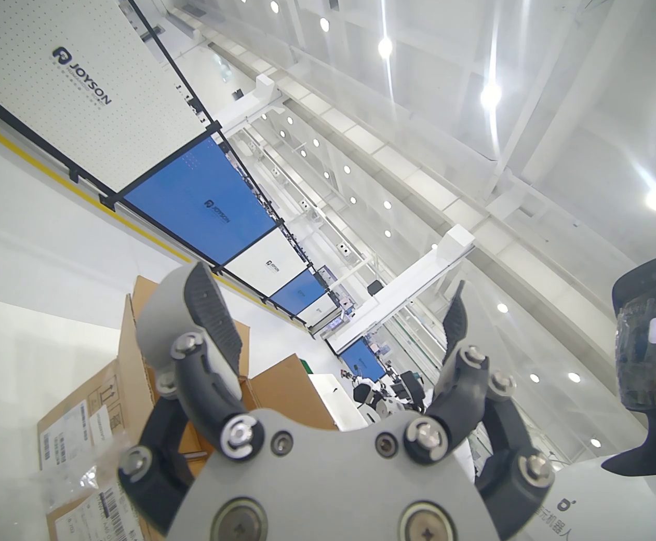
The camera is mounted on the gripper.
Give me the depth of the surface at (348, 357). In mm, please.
About 6130 mm.
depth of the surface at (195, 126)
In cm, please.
195.9 cm or so.
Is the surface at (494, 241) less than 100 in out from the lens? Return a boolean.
False
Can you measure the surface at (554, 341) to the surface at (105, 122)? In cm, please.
It comes to 724.7 cm.
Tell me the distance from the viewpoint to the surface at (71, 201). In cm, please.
About 162.5 cm.
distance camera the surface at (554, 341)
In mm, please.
4662 mm or so.
